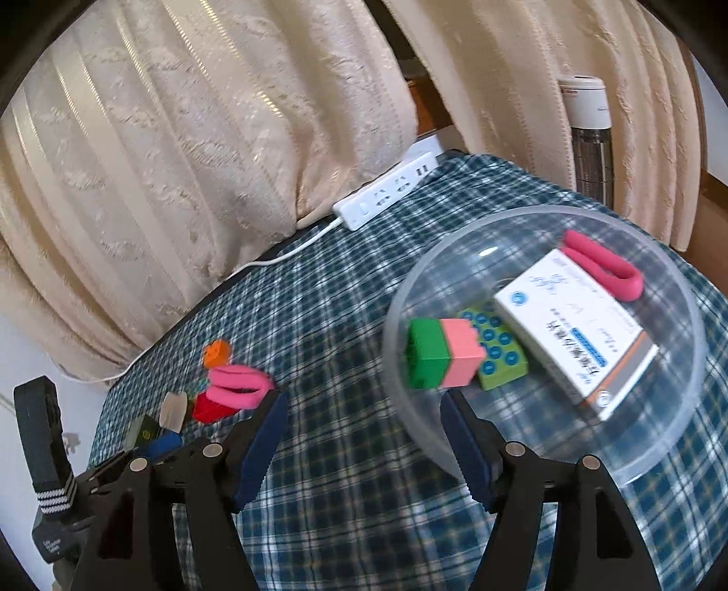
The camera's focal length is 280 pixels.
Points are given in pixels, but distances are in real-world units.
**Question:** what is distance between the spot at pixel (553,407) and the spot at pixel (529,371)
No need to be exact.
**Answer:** about 3cm

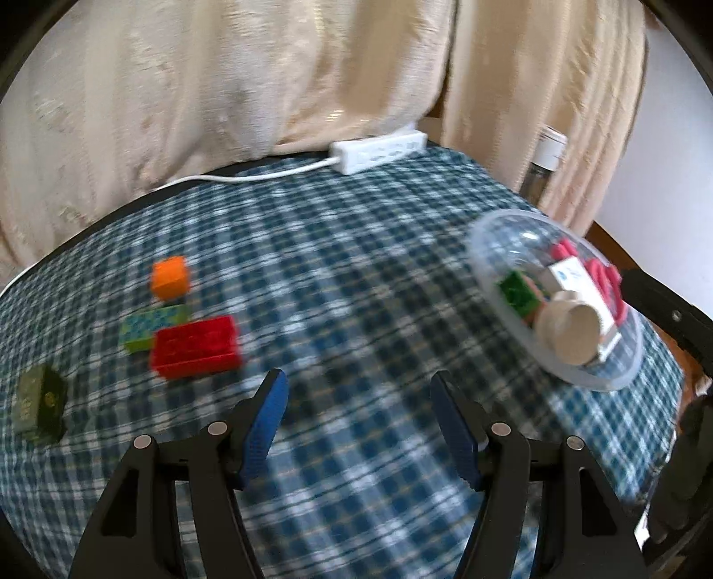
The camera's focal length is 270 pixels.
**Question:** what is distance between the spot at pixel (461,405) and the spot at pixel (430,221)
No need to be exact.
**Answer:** about 24cm

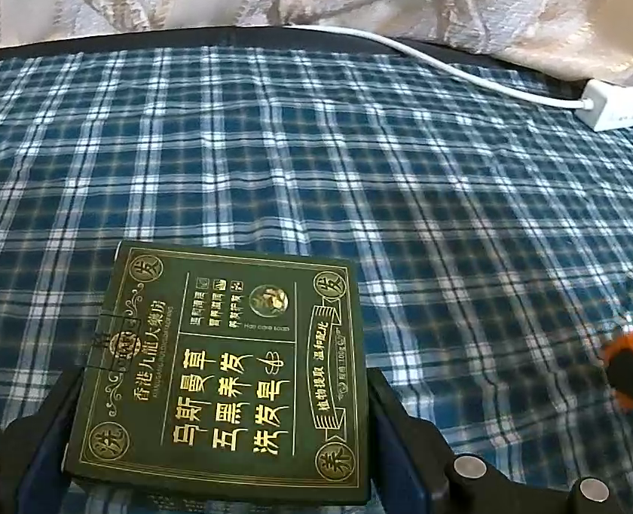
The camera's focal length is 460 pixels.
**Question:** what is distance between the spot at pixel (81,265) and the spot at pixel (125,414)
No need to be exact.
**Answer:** about 13cm

